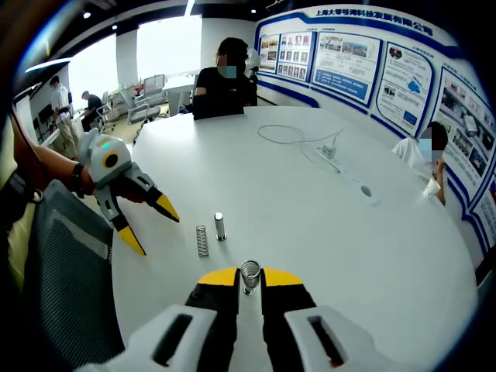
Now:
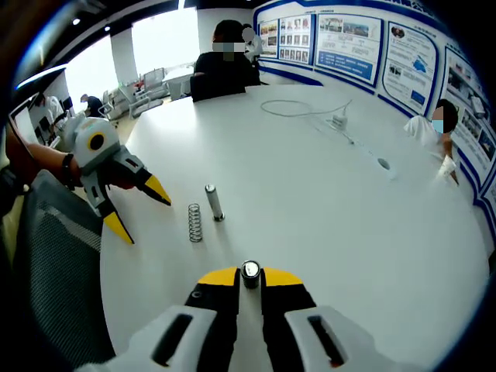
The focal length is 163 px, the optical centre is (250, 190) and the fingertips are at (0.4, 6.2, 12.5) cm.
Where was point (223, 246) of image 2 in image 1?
[227, 261]
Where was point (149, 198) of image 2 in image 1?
[158, 213]
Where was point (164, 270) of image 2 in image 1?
[175, 279]
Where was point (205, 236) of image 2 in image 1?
[211, 252]
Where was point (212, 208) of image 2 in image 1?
[217, 230]
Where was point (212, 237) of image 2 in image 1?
[217, 254]
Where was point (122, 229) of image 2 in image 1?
[136, 243]
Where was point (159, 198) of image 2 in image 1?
[168, 215]
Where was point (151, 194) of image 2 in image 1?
[161, 211]
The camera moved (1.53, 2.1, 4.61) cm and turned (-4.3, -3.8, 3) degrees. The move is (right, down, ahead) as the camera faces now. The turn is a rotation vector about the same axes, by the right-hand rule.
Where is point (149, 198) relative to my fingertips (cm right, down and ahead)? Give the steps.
Same point in image 1: (158, 213)
Lens distortion: too large to triangulate
Estimated depth: about 23.3 cm
Right of the camera: about -16.9 cm
Down from the camera: about 1.2 cm
From the fingertips = (right, down, depth) - fingertips = (-16.9, 1.2, 23.3) - (0.4, 6.2, 12.5) = (-17.3, -5.0, 10.8) cm
Between the fingers? no
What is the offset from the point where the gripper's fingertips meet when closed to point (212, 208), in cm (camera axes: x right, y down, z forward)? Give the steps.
Same point in image 1: (217, 230)
Lens distortion: small
Corrected for the turn = (217, 230) rotated by (4.3, 3.8, -3) degrees = (230, 218)
Disparity in x = 230 - 212 = 18 px
Pixels from centre = 230 - 250 = -20 px
Depth = (focal length * move right - pixels from centre * move ahead) / disparity = (163 * 1.53 - (-20) * 4.61) / 18 = (249.39 - (-92.2)) / 18 = 341.59 / 18 = 19.0 cm
Right of the camera = (x - centre x) * depth / focal length = (212 - 250) * 19.0 / 163 = -4.4 cm
Down from the camera = (y - centre y) * depth / focal length = (208 - 190) * 19.0 / 163 = 2.1 cm
From the fingertips = (right, down, depth) - fingertips = (-4.4, 2.1, 19.0) - (0.4, 6.2, 12.5) = (-4.8, -4.1, 6.5) cm
Between the fingers? no
